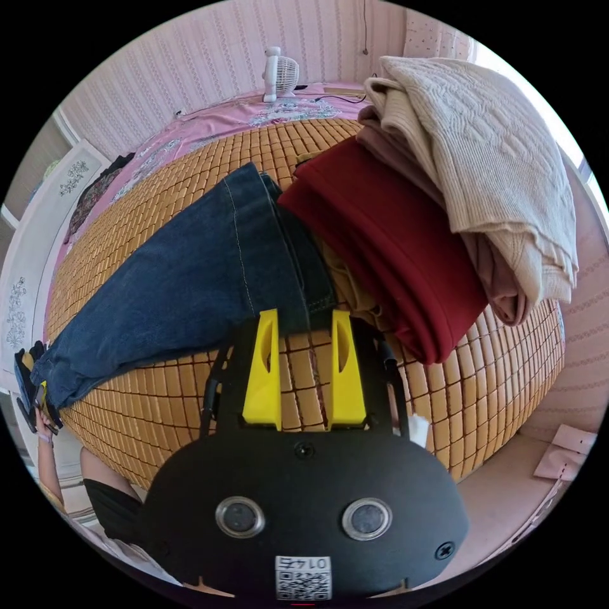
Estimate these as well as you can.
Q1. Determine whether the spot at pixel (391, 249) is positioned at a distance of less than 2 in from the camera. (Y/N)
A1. N

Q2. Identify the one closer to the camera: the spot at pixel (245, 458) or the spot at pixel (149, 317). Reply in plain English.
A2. The spot at pixel (245, 458), by the look of it.

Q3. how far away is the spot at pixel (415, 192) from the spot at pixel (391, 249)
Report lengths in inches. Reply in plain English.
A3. Best guess: 2.4 in.

